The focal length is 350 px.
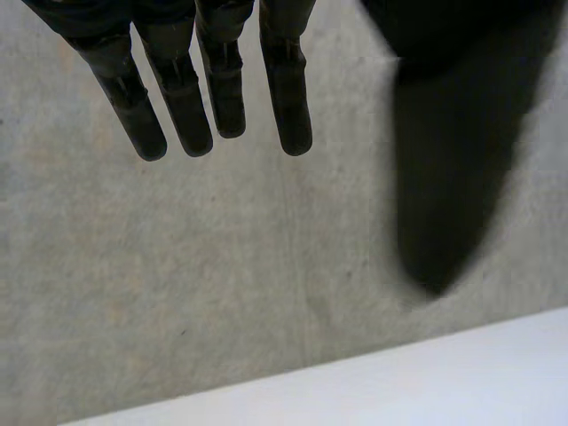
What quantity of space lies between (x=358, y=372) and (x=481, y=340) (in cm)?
25.3

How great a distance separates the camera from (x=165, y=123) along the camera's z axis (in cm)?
59.1

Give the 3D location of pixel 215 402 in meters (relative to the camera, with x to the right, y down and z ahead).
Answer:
(-0.106, 0.283, 0.526)

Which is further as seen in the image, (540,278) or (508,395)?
(540,278)

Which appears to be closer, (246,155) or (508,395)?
(508,395)

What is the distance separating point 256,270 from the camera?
1.998 feet

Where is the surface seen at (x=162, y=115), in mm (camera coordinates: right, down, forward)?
(-208, -171, 591)

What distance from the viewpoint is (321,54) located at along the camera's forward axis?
0.679m

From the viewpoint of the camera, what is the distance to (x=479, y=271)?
2.396ft

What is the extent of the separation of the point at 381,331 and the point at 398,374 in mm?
120

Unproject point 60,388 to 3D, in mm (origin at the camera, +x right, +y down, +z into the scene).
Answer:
(-336, 259, 518)

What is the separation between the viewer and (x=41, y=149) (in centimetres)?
53.7

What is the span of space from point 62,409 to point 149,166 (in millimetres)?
392

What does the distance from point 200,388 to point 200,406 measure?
0.152 feet

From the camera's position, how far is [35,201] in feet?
1.738

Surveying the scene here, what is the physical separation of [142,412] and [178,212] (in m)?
0.311

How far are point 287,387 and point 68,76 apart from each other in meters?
0.607

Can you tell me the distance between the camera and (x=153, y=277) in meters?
0.564

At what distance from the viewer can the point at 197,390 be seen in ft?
1.854

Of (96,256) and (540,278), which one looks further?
(540,278)

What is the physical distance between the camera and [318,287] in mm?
636
